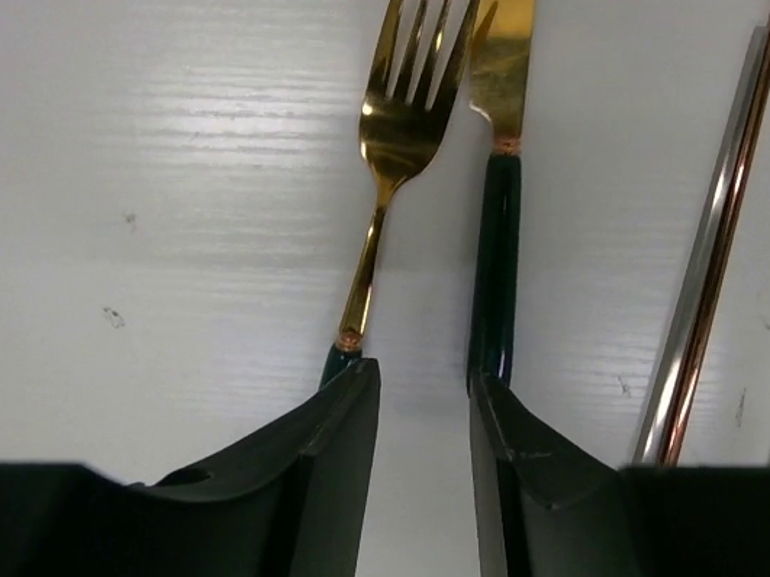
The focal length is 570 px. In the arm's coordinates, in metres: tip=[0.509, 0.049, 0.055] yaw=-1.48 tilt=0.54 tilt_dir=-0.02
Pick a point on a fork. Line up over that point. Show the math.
Fork: pixel (403, 125)
Going straight down, the gripper lands at: (417, 324)
Error right in the picture ~ -0.003 m
Error up in the picture ~ 0.062 m
Picture right, in the arm's axes = (cos(yaw), sin(yaw)) = (cos(-1.48), sin(-1.48)) = (0.091, -0.996)
Picture up, in the arm's axes = (-sin(yaw), cos(yaw)) = (0.996, 0.091)
Move = error right * picture right + error up * picture up = -0.003 * (0.091, -0.996) + 0.062 * (0.996, 0.091) = (0.061, 0.009) m
Goal = tip + move = (0.509, 0.049) + (0.061, 0.009) = (0.570, 0.058) m
Length of the move = sqrt(0.061**2 + 0.009**2) = 0.062 m
Lined up before the move (within 0.02 m)? 0.062 >= 0.02, so no
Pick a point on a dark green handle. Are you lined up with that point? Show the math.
Dark green handle: pixel (496, 258)
Going straight down, the gripper lands at: (417, 324)
Error right in the picture ~ 0.023 m
Error up in the picture ~ 0.024 m
Picture right, in the arm's axes = (cos(yaw), sin(yaw)) = (cos(-1.48), sin(-1.48)) = (0.091, -0.996)
Picture up, in the arm's axes = (-sin(yaw), cos(yaw)) = (0.996, 0.091)
Move = error right * picture right + error up * picture up = 0.023 * (0.091, -0.996) + 0.024 * (0.996, 0.091) = (0.026, -0.021) m
Goal = tip + move = (0.509, 0.049) + (0.026, -0.021) = (0.535, 0.028) m
Length of the move = sqrt(0.026**2 + (-0.021)**2) = 0.033 m
Lined up (within 0.02 m)? 0.033 >= 0.02, so no
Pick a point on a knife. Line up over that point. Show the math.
Knife: pixel (499, 52)
Going straight down, the gripper lands at: (417, 324)
Error right in the picture ~ 0.022 m
Error up in the picture ~ 0.080 m
Picture right, in the arm's axes = (cos(yaw), sin(yaw)) = (cos(-1.48), sin(-1.48)) = (0.091, -0.996)
Picture up, in the arm's axes = (-sin(yaw), cos(yaw)) = (0.996, 0.091)
Move = error right * picture right + error up * picture up = 0.022 * (0.091, -0.996) + 0.080 * (0.996, 0.091) = (0.082, -0.015) m
Goal = tip + move = (0.509, 0.049) + (0.082, -0.015) = (0.591, 0.034) m
Length of the move = sqrt(0.082**2 + (-0.015)**2) = 0.083 m
Lined up before the move (within 0.02 m)? 0.083 >= 0.02, so no
